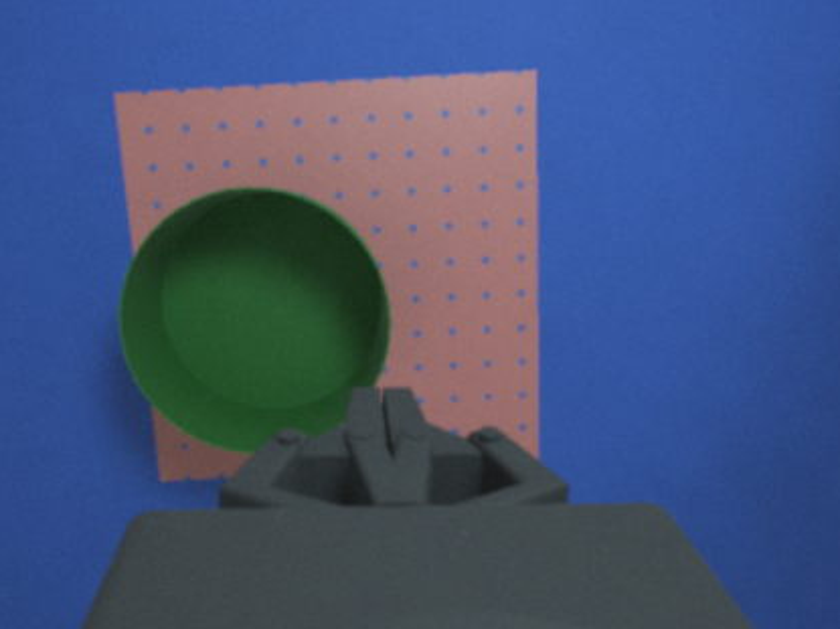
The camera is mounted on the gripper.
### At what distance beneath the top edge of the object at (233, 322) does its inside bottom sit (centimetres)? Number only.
7.4

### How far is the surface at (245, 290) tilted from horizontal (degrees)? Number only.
0

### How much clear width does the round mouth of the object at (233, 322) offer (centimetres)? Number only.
14.2

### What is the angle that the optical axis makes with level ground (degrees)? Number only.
79

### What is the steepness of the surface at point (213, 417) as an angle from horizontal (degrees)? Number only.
89

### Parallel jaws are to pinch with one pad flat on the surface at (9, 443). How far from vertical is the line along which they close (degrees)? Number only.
0

